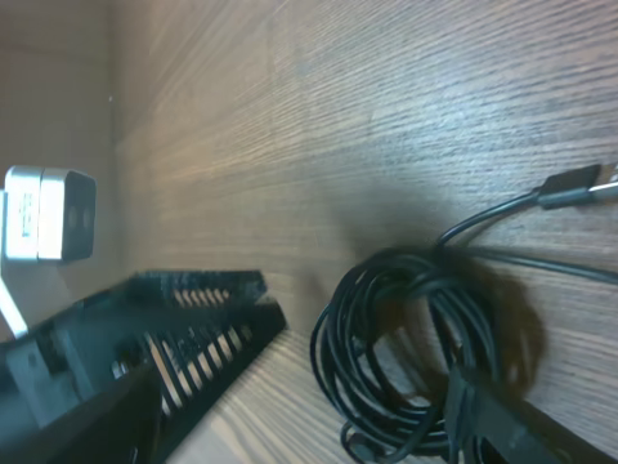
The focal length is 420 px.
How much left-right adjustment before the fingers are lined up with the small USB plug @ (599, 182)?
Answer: Should be 3.6 inches right.
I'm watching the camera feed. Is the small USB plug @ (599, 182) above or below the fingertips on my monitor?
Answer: In the photo, the small USB plug @ (599, 182) is above the fingertips.
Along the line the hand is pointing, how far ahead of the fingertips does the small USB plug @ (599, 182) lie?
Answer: 2.2 inches along the approach axis.
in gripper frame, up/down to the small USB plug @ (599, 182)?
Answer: Roughly 1.2 inches up.
